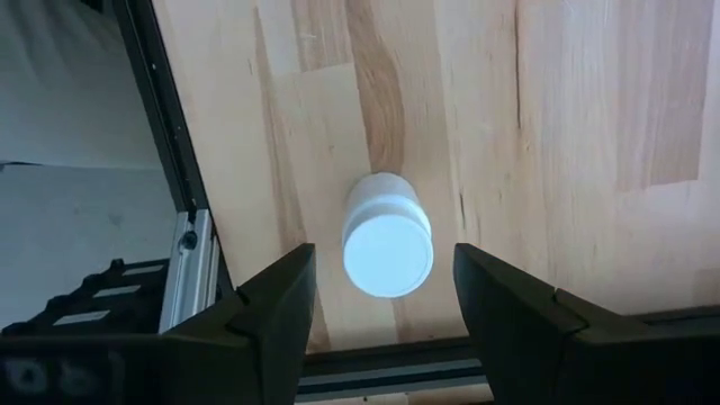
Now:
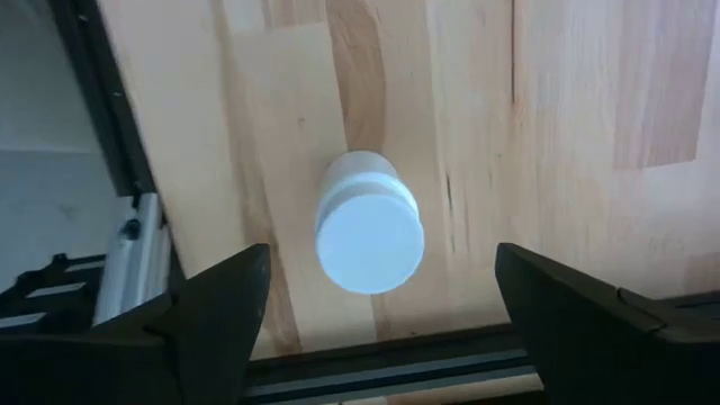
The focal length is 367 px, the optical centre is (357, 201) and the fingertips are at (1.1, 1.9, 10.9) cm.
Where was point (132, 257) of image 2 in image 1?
[189, 264]
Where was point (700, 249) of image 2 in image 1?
[705, 264]
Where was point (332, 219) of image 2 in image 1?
[356, 235]
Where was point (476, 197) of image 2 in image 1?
[487, 214]
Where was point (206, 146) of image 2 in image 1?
[250, 170]
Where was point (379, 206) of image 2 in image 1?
[395, 224]
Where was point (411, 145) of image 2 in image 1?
[427, 167]
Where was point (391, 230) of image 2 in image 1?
[405, 245]
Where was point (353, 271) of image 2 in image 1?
[374, 278]
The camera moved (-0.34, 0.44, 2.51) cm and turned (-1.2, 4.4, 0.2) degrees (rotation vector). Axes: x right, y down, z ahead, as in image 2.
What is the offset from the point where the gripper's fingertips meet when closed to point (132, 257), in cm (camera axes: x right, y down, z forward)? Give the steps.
Same point in image 1: (189, 264)
Lens distortion: small, but there's too little parallax to triangulate reliably
Depth ≈ 16.9 cm
Right of the camera = (x - centre x) · depth / focal length = (132 - 357) · 16.9 / 367 = -10.4 cm
Down from the camera = (y - centre y) · depth / focal length = (257 - 201) · 16.9 / 367 = 2.6 cm
From the fingertips = (right, down, depth) - fingertips = (-10.4, 2.6, 16.9) - (1.1, 1.9, 10.9) = (-11.5, 0.7, 6.0) cm
Is that point where the fingertips would close? no
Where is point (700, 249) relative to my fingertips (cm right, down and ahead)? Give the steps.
Same point in image 1: (705, 264)
Lens distortion: small
Corrected for the turn = (705, 264) rotated by (1.2, -4.4, -0.2) degrees = (654, 251)
Parallax in x = 654 - 700 = -46 px
Pixels from centre = 654 - 357 = 297 px
Depth = (focal length · move right - pixels from centre · move ahead) / parallax = (367 · (-0.34) - 297 · 2.51) / (-46) = (-124.78 - 745.47) / (-46) = -870.25 / (-46) = 18.9 cm
Right of the camera ≈ 17.9 cm
Down from the camera ≈ 2.5 cm
From the fingertips = (right, down, depth) - fingertips = (17.9, 2.5, 18.9) - (1.1, 1.9, 10.9) = (16.8, 0.6, 8.0) cm
Is that point where the fingertips would close? no
